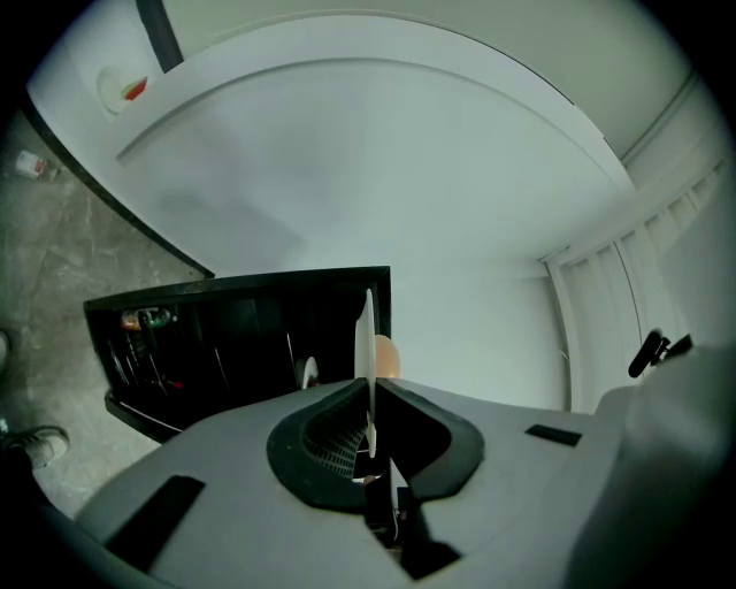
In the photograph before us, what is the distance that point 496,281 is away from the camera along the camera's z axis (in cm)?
116.3

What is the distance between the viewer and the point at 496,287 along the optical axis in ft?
3.785

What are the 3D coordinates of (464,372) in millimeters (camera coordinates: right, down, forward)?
(611, 517, 993)

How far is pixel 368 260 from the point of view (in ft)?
3.382

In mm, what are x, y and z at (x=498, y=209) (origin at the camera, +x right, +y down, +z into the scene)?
(603, -393, 661)

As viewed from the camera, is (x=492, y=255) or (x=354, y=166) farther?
(x=492, y=255)

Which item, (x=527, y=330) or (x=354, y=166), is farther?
(x=527, y=330)

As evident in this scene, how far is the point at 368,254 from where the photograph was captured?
38.04 inches

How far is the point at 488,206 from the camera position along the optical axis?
644 millimetres

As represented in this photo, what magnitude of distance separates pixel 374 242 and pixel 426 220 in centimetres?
27.5

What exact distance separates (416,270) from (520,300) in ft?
3.100

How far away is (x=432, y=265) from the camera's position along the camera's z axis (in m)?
1.107

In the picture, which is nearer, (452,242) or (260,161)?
(260,161)

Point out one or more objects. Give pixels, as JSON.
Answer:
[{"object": "fridge", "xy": [229, 335]}]

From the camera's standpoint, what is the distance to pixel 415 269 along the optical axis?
109.3 centimetres

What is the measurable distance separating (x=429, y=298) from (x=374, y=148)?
892mm

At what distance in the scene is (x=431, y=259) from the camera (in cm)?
109.5

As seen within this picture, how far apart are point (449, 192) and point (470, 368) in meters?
1.050
